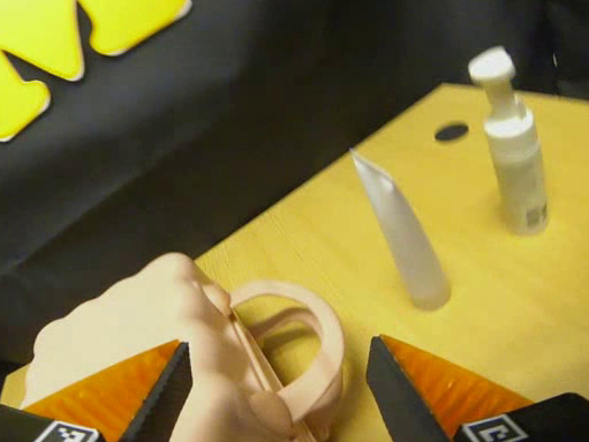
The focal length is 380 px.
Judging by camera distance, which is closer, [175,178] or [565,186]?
[565,186]

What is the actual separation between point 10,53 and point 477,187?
2.120 feet

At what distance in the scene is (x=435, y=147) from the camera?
45.1 centimetres

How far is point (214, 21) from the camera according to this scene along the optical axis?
17.37 inches

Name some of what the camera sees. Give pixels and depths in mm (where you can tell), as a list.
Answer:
- closed pink suitcase [227, 419]
- white pump bottle [513, 147]: 232 mm
- white tube [402, 233]

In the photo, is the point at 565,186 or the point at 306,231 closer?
the point at 565,186

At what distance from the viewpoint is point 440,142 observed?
453mm

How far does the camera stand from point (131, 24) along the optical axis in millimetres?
404

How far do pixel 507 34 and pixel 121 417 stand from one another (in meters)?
0.881

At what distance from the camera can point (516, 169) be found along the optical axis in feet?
0.790

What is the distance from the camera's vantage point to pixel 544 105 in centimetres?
39.3

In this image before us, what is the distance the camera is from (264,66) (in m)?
0.496

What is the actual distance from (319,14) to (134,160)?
1.264ft

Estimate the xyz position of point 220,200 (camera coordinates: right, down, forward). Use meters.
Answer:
(-0.116, -0.036, 0.568)

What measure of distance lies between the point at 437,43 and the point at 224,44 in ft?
1.316

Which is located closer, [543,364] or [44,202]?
[543,364]

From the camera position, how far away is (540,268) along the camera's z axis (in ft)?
0.775

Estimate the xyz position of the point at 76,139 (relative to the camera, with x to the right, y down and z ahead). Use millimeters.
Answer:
(-312, -127, 445)
